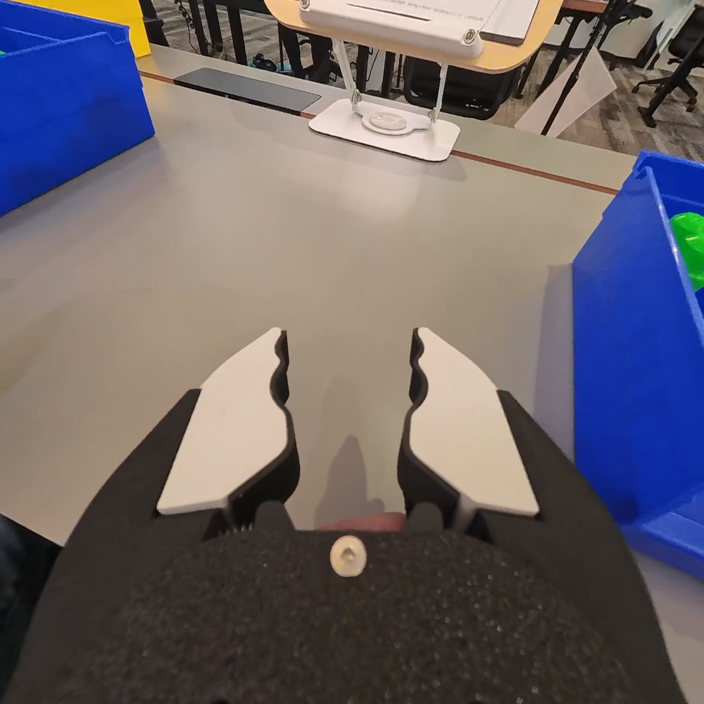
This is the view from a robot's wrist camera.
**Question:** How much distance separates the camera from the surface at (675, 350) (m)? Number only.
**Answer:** 0.141

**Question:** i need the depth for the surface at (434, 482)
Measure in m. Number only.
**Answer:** 0.066

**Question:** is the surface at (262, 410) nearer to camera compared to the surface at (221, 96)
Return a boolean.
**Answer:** true

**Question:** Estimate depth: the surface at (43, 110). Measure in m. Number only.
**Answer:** 0.286

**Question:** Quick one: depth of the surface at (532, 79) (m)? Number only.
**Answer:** 3.430

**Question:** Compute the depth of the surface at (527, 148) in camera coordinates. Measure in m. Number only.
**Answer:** 0.492

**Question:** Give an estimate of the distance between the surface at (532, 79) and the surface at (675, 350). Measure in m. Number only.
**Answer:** 4.957

